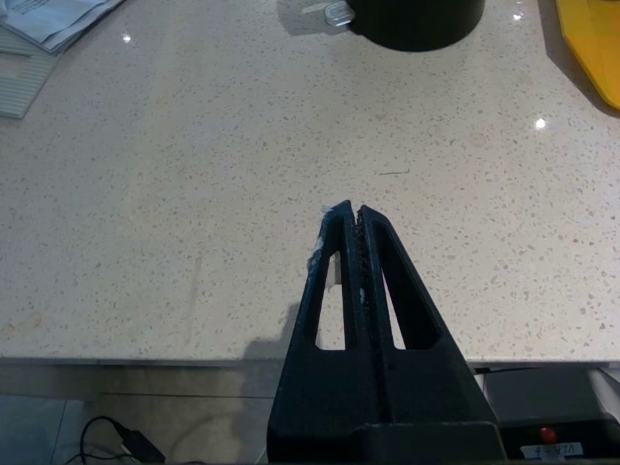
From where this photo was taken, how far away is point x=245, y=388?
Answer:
Around 116.4 cm.
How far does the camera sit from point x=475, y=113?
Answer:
About 37.0 cm from the camera.
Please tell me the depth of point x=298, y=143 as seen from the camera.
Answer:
37.8 cm, roughly.
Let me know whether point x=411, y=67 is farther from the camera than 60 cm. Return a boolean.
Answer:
false
